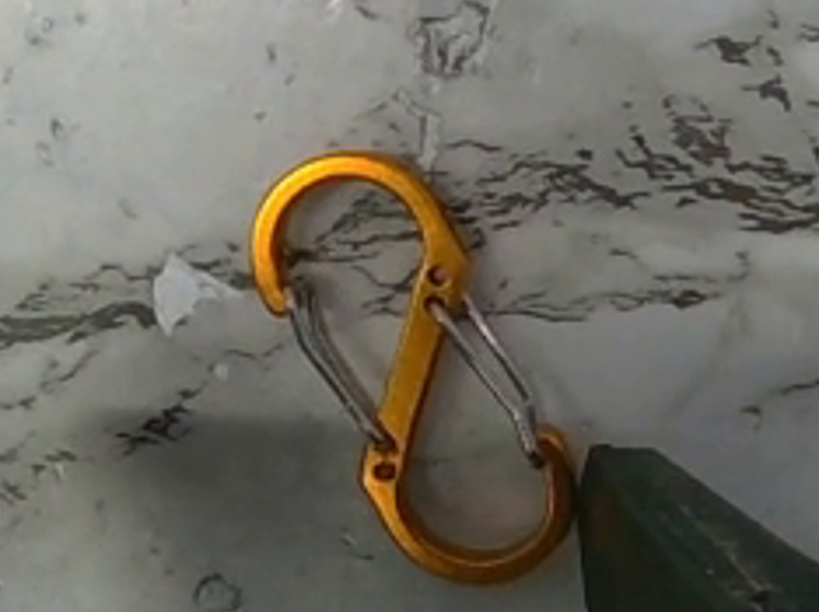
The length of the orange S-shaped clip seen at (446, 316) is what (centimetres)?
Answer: 5.2 centimetres
